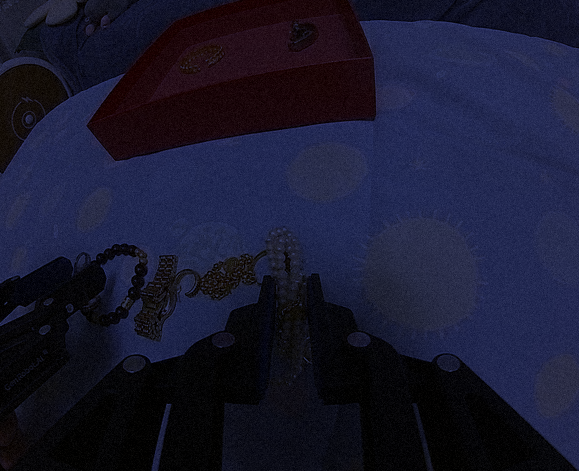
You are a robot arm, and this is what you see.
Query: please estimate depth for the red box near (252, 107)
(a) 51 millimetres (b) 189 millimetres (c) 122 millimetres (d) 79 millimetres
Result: b
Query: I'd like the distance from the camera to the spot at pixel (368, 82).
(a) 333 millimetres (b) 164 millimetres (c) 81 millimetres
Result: b
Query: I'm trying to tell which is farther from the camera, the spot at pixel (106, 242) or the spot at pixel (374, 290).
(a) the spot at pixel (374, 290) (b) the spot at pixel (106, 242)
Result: b
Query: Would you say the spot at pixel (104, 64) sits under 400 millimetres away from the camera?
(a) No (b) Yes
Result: a
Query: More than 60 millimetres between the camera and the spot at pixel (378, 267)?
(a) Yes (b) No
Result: a
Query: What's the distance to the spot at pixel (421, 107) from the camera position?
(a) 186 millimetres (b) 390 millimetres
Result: a
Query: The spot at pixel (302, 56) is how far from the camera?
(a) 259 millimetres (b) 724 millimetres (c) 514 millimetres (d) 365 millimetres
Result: a
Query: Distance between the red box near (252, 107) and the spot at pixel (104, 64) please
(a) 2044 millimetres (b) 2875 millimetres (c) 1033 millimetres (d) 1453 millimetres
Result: c
